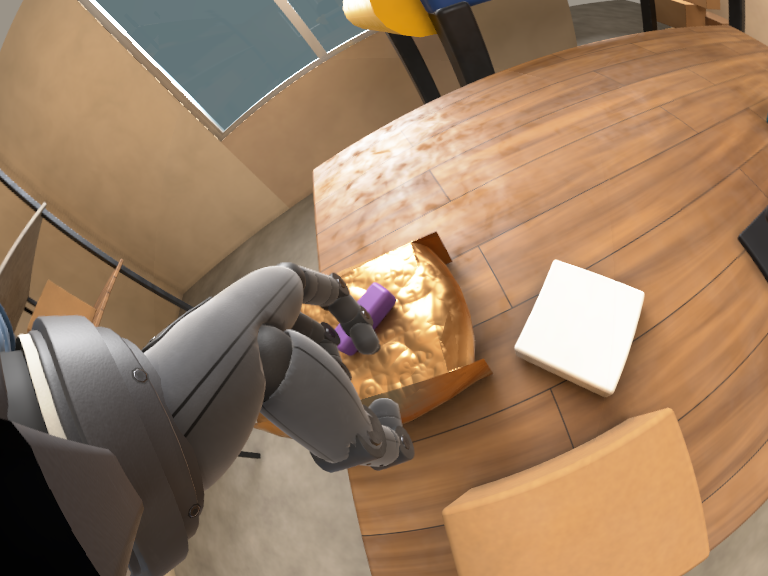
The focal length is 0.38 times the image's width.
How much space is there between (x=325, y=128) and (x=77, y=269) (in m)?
2.46

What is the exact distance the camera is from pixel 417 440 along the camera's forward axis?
257 millimetres

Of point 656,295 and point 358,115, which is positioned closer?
point 656,295

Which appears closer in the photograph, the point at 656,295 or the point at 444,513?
the point at 444,513

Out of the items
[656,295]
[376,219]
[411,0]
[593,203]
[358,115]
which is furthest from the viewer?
[358,115]

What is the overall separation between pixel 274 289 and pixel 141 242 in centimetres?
297.0

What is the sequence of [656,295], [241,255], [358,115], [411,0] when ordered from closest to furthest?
1. [656,295]
2. [411,0]
3. [358,115]
4. [241,255]

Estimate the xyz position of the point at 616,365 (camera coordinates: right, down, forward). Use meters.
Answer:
(0.190, 0.063, 0.180)

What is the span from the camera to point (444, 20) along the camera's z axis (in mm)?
504

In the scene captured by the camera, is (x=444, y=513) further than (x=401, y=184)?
No

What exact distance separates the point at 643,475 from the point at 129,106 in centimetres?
254.8

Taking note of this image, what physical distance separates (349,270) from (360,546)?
115.4 cm

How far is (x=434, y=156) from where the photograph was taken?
0.45m

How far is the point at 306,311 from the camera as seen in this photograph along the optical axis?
0.33 m

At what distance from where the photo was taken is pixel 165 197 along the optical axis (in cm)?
182.0

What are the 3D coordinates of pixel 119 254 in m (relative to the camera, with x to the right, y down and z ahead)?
(-2.594, -0.329, 2.032)

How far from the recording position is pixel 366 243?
422 millimetres

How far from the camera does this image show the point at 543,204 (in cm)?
31.1

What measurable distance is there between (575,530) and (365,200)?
0.49 m

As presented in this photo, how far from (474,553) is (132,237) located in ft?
10.05

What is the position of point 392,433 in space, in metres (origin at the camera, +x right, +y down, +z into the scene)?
(0.004, 0.064, 0.118)

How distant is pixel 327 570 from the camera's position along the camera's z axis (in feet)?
2.67

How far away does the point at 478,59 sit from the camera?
0.60 m
